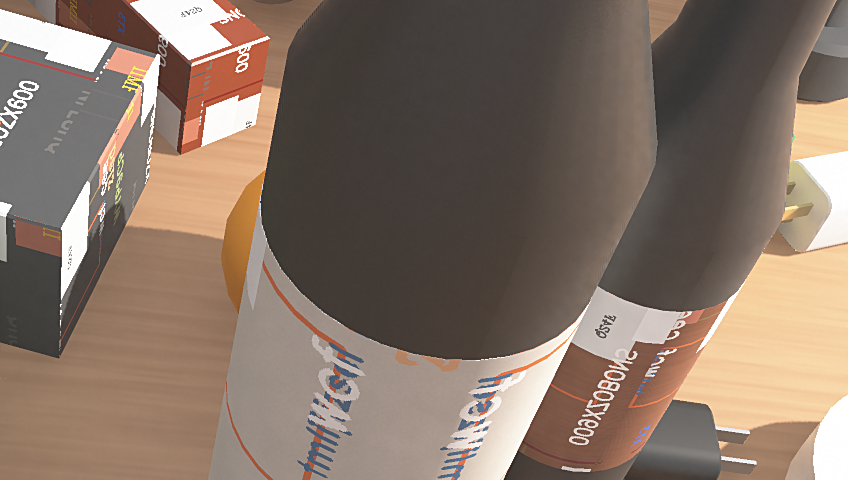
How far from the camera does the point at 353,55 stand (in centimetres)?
21.8

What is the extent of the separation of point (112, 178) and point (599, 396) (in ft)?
0.579

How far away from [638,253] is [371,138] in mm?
111

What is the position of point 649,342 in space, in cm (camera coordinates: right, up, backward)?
(6.0, -2.7, -32.6)

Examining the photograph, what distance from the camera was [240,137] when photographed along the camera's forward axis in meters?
0.497

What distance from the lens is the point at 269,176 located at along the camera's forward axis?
249mm

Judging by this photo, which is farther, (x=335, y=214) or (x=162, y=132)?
(x=162, y=132)

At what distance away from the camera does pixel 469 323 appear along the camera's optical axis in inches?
9.27

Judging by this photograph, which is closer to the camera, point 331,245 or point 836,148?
point 331,245

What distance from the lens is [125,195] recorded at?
434 millimetres

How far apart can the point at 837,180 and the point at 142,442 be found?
0.302 metres

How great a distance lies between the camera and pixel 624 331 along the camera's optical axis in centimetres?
32.4

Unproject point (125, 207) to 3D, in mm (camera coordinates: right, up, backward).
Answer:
(-107, 12, -440)

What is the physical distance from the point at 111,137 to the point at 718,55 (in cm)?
20.1

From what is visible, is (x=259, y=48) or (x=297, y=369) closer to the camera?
(x=297, y=369)

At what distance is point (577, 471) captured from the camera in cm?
36.9

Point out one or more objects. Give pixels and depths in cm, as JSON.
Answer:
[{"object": "plug", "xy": [816, 202], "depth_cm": 51.0}]

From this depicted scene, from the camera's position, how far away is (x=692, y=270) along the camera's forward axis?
30.6cm
